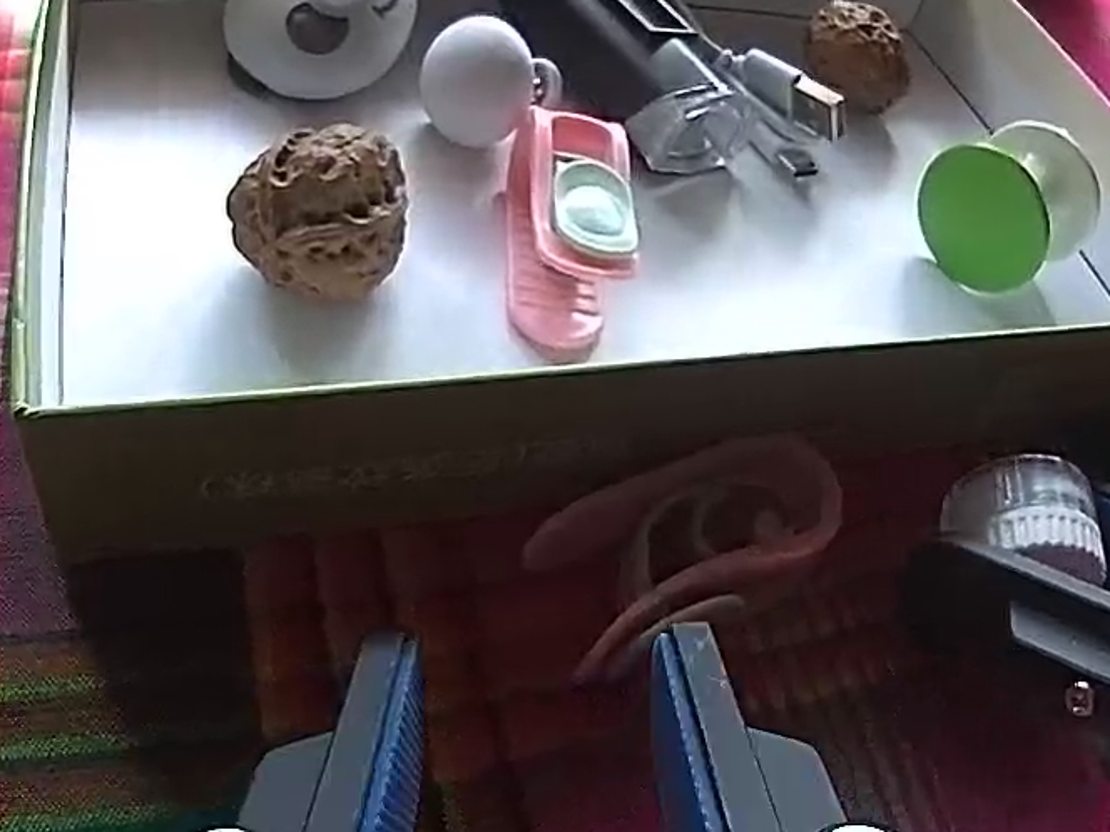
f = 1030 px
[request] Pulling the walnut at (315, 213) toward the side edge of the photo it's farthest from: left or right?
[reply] right
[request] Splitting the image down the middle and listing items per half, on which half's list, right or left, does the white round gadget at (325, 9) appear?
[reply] left
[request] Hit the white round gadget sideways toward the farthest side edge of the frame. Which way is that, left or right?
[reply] right
